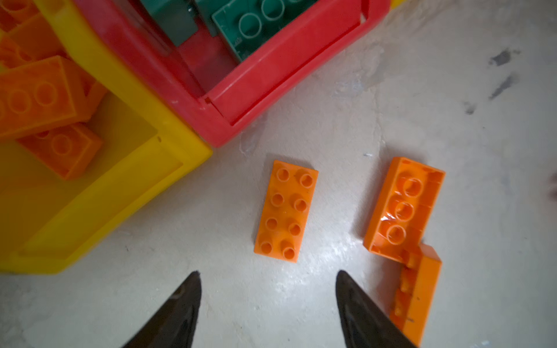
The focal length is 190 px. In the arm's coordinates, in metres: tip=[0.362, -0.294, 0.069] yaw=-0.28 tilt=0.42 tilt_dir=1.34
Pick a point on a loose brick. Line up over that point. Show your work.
Loose brick: pixel (286, 211)
Going straight down, the gripper lands at: (267, 244)
Offset right in the image ≈ 0.013 m
Offset up in the image ≈ 0.020 m
Image right, in the arm's axes = (cos(yaw), sin(yaw)) = (cos(-0.28), sin(-0.28)) = (0.961, -0.276)
Image up, in the arm's axes = (-sin(yaw), cos(yaw)) = (0.276, 0.961)
Move = offset right × image right + offset up × image up = 0.013 × (0.961, -0.276) + 0.020 × (0.276, 0.961) = (0.018, 0.016) m
New position = tip + move = (0.362, -0.294) + (0.018, 0.016) = (0.380, -0.278) m
Length of the move = √(0.018² + 0.016²) = 0.024 m
Lined up to begin with (within 0.02 m)? 0.024 ≥ 0.02, so no
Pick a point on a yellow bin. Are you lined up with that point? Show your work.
Yellow bin: pixel (135, 90)
Going straight down, the gripper lands at: (267, 244)
Offset right in the image ≈ -0.049 m
Offset up in the image ≈ 0.080 m
Image right, in the arm's axes = (cos(yaw), sin(yaw)) = (cos(-0.28), sin(-0.28)) = (0.961, -0.276)
Image up, in the arm's axes = (-sin(yaw), cos(yaw)) = (0.276, 0.961)
Move = offset right × image right + offset up × image up = -0.049 × (0.961, -0.276) + 0.080 × (0.276, 0.961) = (-0.025, 0.090) m
New position = tip + move = (0.362, -0.294) + (-0.025, 0.090) = (0.337, -0.204) m
Length of the move = √((-0.025)² + 0.090²) = 0.093 m
Lined up (within 0.02 m)? 0.093 ≥ 0.02, so no
